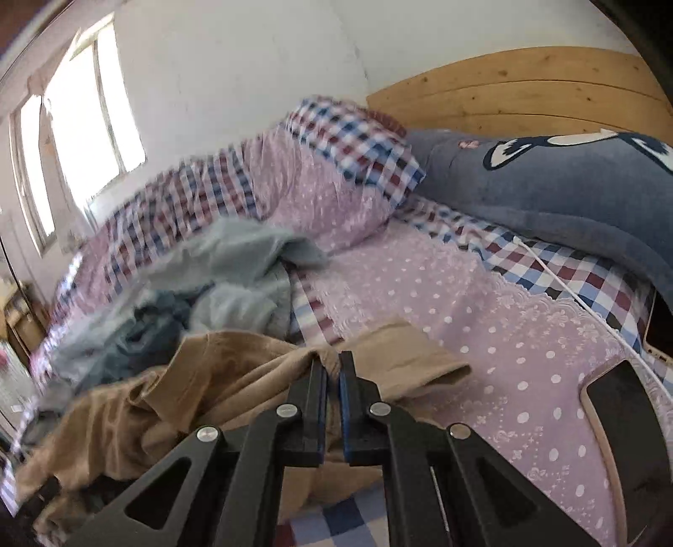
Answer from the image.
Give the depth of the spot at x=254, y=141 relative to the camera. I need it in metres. Around 0.747 metres.
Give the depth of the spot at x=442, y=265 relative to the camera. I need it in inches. Around 14.3 inches.
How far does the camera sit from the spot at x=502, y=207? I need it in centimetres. Around 36.9 centimetres.
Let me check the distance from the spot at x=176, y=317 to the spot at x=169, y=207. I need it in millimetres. Around 486 millimetres.
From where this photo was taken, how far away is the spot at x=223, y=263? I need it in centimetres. Around 50.0 centimetres.
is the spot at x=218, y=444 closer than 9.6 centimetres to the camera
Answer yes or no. Yes.
